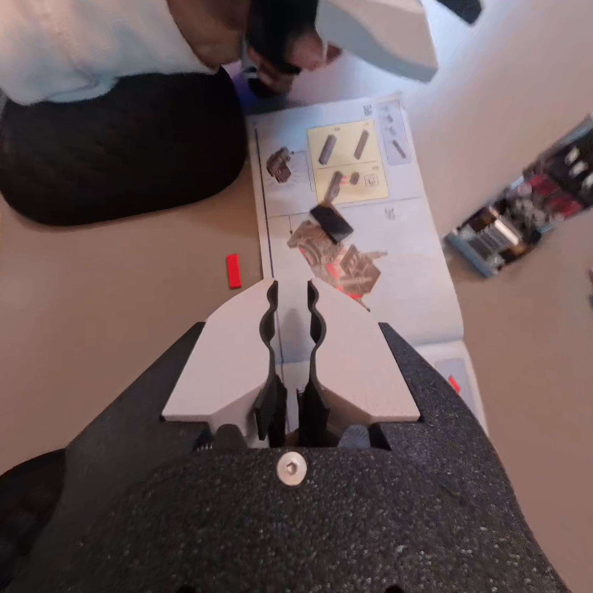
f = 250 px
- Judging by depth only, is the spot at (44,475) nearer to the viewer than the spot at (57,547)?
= No.
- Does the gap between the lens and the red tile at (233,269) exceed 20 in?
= No.
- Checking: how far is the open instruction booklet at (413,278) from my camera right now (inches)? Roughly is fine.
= 7
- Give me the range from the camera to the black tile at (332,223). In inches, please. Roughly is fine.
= 7
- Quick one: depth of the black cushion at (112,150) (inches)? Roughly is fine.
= 7
